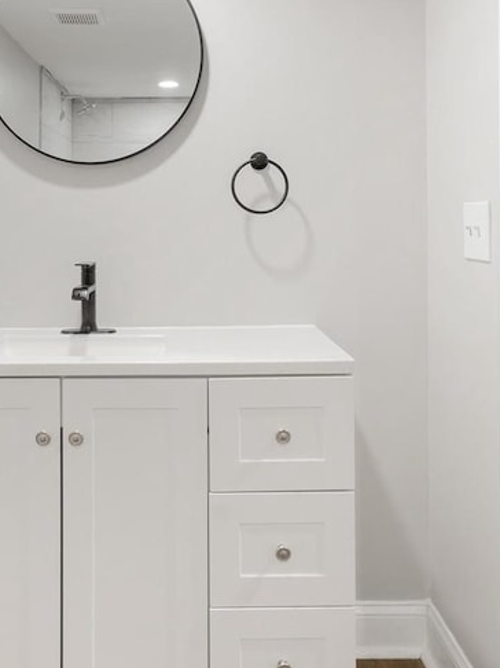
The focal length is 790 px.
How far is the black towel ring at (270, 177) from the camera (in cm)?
235.7
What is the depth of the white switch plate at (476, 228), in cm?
194.5
